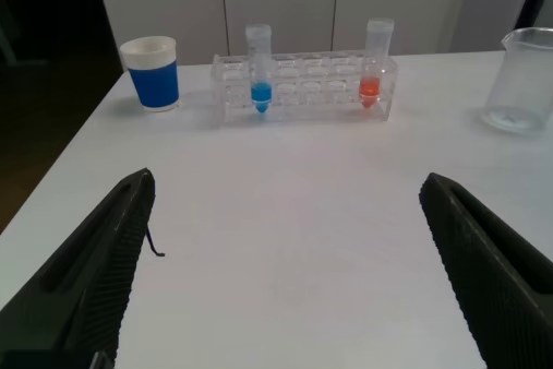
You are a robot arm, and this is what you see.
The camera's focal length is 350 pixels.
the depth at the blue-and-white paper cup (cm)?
around 46.9cm
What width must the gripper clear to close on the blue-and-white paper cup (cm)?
around 6.2cm
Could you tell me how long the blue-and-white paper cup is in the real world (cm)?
around 10.5cm
